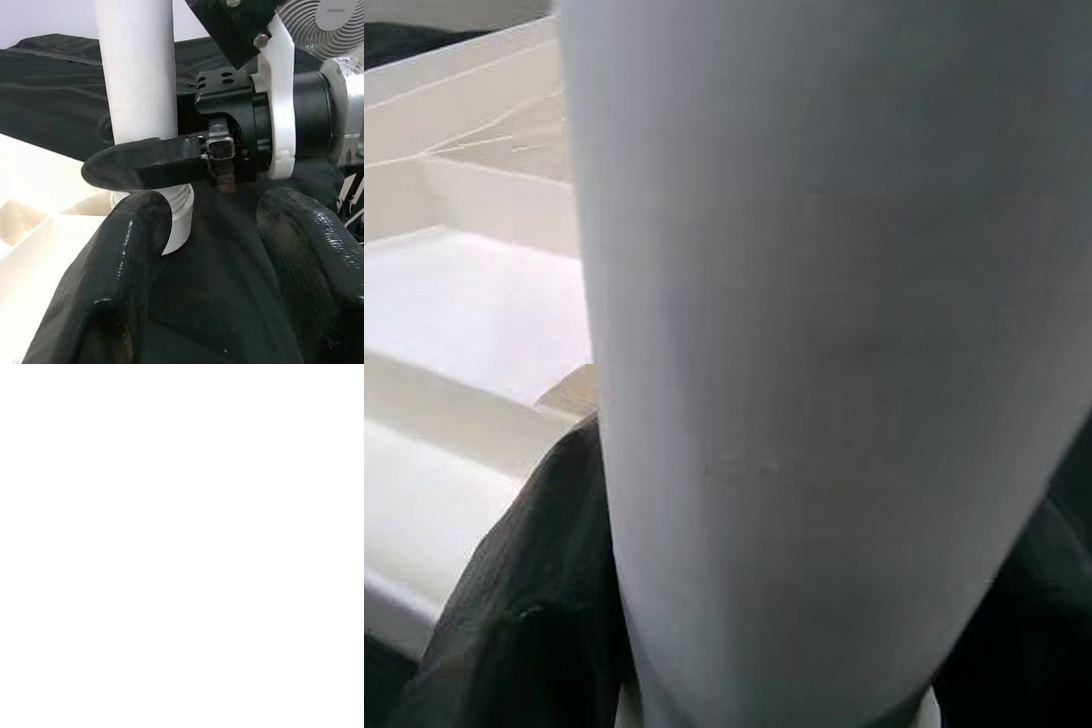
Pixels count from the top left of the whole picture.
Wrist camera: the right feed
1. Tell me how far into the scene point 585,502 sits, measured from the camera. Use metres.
Maybe 0.064 m.
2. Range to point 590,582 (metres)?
0.058 m.
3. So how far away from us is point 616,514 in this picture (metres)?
I'd estimate 0.060 m.
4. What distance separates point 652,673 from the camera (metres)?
I'd say 0.062 m.
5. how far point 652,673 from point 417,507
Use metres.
It's about 0.113 m.
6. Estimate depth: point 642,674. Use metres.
It's 0.064 m away.
